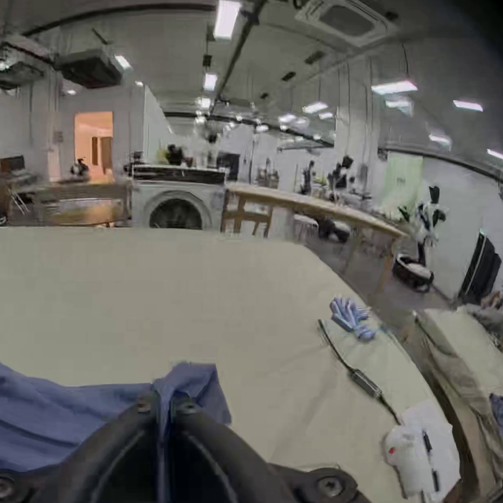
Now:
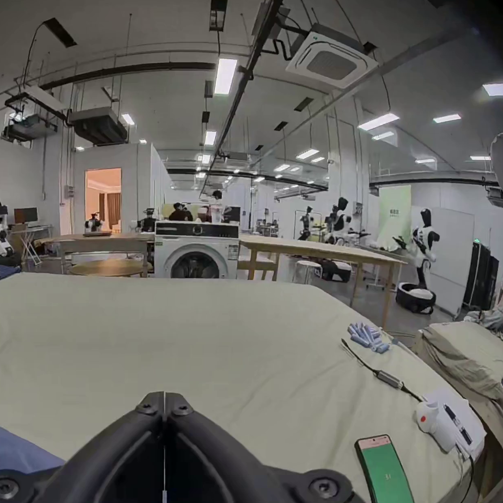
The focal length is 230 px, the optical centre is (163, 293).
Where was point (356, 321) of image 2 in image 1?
[343, 295]
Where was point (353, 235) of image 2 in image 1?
[355, 196]
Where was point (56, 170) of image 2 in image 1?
[43, 116]
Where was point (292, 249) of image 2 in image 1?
[289, 203]
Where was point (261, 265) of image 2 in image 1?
[254, 216]
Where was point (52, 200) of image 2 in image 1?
[40, 146]
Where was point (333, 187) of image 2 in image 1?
[339, 145]
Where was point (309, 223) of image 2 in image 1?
[310, 178]
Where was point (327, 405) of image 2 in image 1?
[277, 413]
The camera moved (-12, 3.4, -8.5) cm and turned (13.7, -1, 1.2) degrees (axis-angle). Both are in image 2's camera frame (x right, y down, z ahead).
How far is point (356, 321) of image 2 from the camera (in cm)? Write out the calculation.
Same point in image 1: (343, 295)
Lens distortion: too large to triangulate
Depth ~ 65.9 cm
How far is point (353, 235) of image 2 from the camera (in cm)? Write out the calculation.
Same point in image 1: (355, 196)
Lens distortion: too large to triangulate
Depth ~ 315.8 cm
